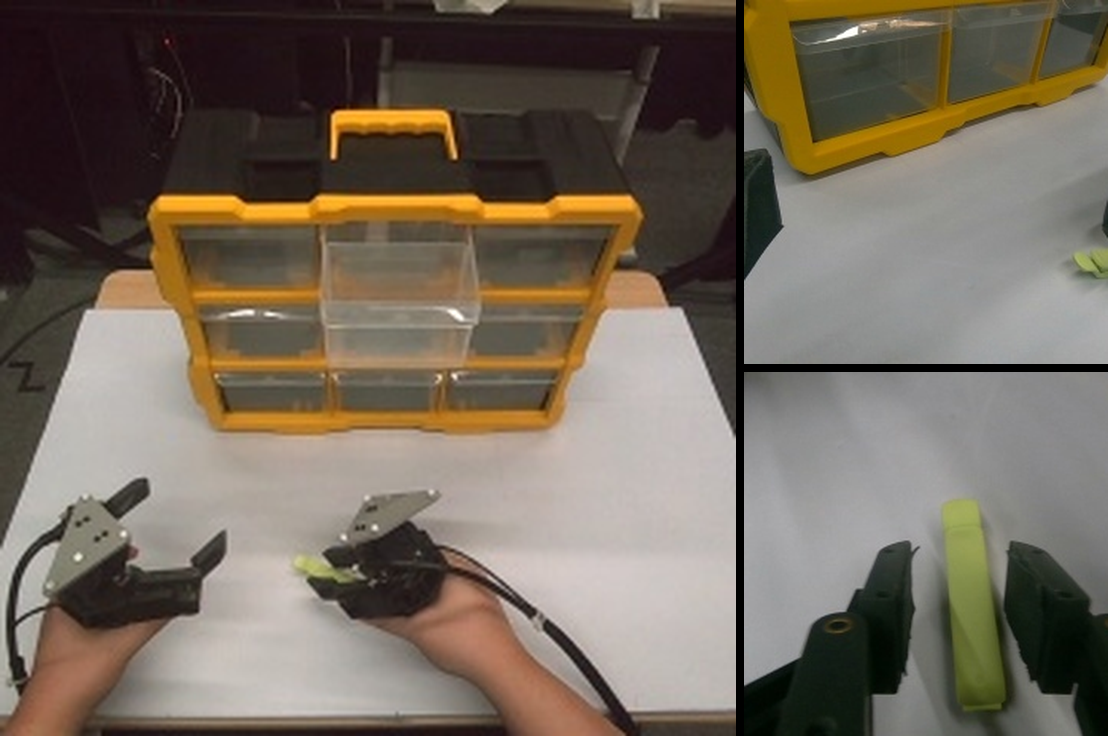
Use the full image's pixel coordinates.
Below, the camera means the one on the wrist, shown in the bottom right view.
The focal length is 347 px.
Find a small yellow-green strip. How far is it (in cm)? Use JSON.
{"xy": [972, 611], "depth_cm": 10.1}
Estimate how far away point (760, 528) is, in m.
0.140
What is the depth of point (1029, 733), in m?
0.095
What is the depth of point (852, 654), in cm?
6.1
